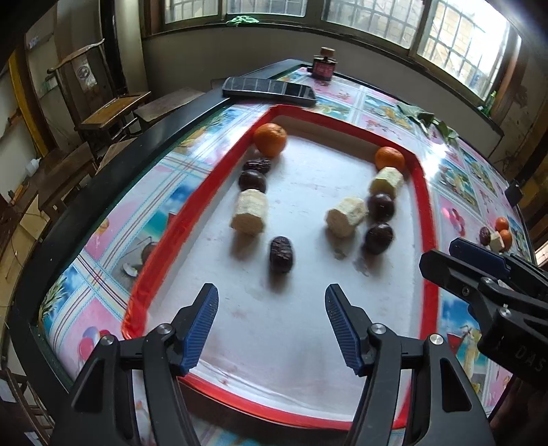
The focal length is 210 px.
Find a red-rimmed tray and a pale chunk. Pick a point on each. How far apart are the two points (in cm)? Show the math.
Red-rimmed tray: pixel (328, 155), depth ~ 23.1 cm
Pale chunk: pixel (252, 205), depth ~ 15.0 cm
Offset in the image plane ~ 10.7 cm
Depth offset = 23.1 - 15.0 = 8.1 cm
Straight-line distance = sqrt(offset in the image plane**2 + depth offset**2) = sqrt(10.7**2 + 8.1**2) = 13.4 cm
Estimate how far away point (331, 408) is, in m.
0.103
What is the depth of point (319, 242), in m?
0.169
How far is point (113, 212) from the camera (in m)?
0.171
